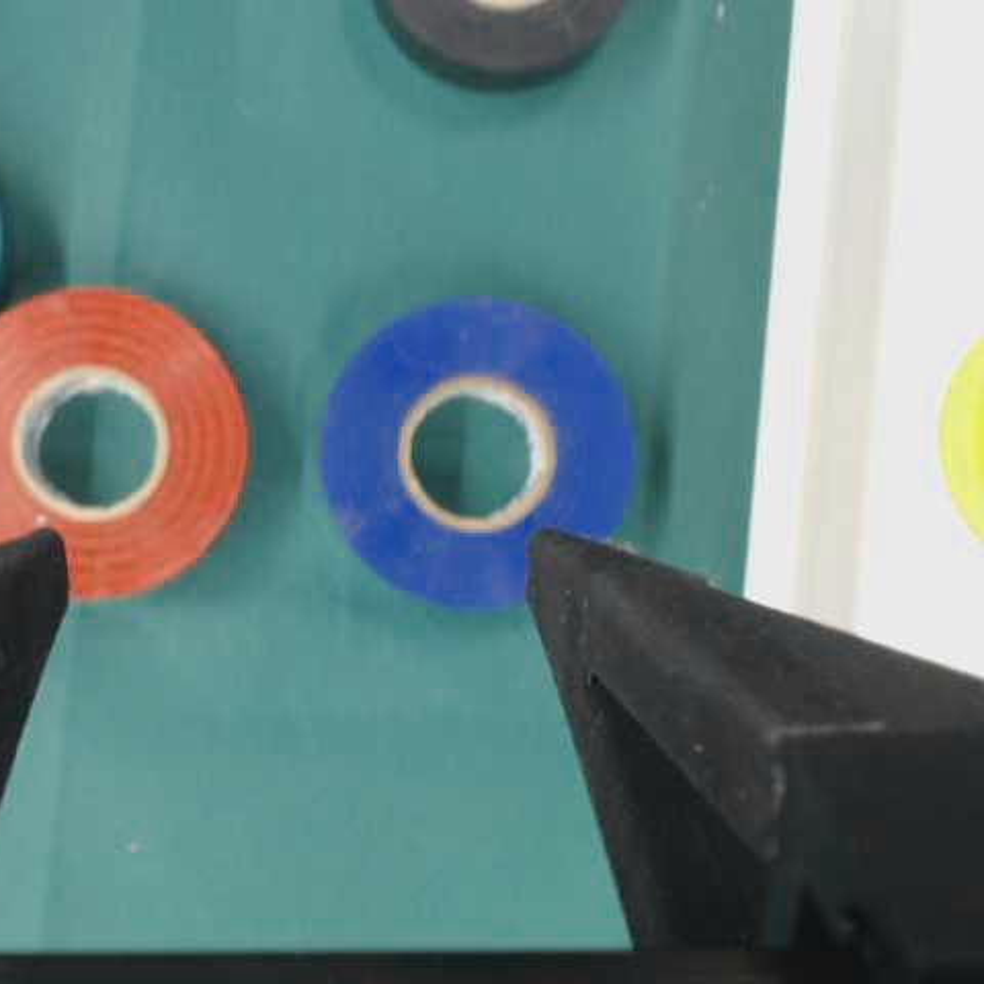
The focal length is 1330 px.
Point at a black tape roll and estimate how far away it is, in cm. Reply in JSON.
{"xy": [480, 42], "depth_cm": 30.9}
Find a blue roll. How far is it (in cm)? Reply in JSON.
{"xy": [488, 349], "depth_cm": 31.1}
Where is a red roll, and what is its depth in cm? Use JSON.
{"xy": [89, 339], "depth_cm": 31.0}
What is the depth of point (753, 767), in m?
0.089
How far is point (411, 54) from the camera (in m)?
0.323
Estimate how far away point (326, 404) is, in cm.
31.1
